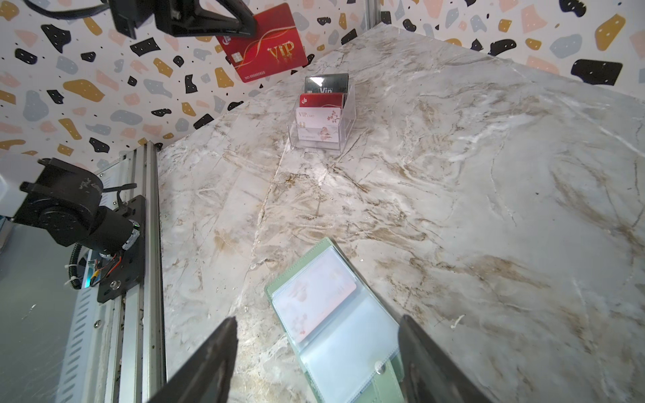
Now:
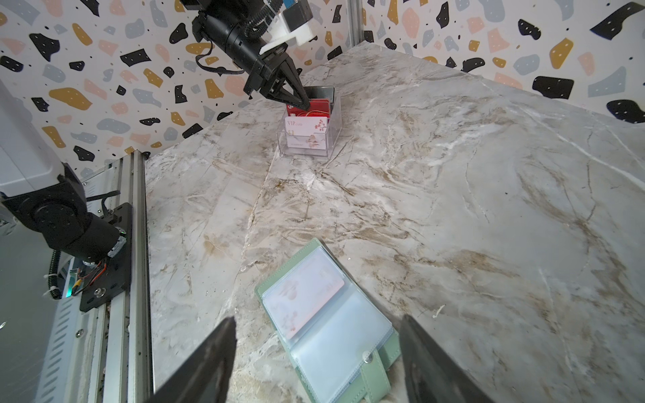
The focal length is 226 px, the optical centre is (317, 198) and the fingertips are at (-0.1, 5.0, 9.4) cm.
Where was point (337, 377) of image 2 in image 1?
[348, 386]
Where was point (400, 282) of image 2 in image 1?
[416, 288]
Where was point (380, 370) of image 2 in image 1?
[393, 382]
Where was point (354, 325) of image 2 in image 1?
[366, 333]
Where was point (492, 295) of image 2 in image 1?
[518, 306]
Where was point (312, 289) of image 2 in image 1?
[322, 291]
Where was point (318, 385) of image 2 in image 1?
[328, 392]
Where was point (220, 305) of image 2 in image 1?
[230, 303]
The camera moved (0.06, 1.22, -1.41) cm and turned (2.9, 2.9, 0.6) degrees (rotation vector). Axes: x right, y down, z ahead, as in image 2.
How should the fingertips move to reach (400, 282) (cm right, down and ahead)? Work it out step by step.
Same point in image 1: (416, 288)
Lens distortion: small
With the camera's turn undone = (416, 288) rotated by (-2.9, -2.9, -0.6) degrees = (406, 298)
Parallax in y = 298 - 282 = 16 px
Pixels from centre = 298 - 198 = 100 px
Depth = (focal length · move down - pixels from centre · move ahead) / parallax = (226 · 1.22 - 100 · (-1.41)) / 16 = (275.72 - (-141)) / 16 = 416.72 / 16 = 26.0 cm
Right of the camera ≈ 9.5 cm
Down from the camera ≈ 9.1 cm
Offset = (right, down, depth) - fingertips = (9.5, 9.1, 26.0) - (-0.1, 5.0, 9.4) = (9.6, 4.1, 16.6) cm
Between the fingers? no
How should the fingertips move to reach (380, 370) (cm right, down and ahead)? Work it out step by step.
Same point in image 1: (393, 382)
Lens distortion: small
With the camera's turn undone = (393, 382) rotated by (-2.9, -2.9, -0.6) degrees = (386, 398)
Parallax in y = 398 - 370 = 28 px
Pixels from centre = 398 - 198 = 200 px
Depth = (focal length · move down - pixels from centre · move ahead) / parallax = (226 · 1.22 - 200 · (-1.41)) / 28 = (275.72 - (-282)) / 28 = 557.72 / 28 = 19.9 cm
Right of the camera ≈ 5.5 cm
Down from the camera ≈ 14.2 cm
Offset = (right, down, depth) - fingertips = (5.5, 14.2, 19.9) - (-0.1, 5.0, 9.4) = (5.6, 9.2, 10.5) cm
Between the fingers? no
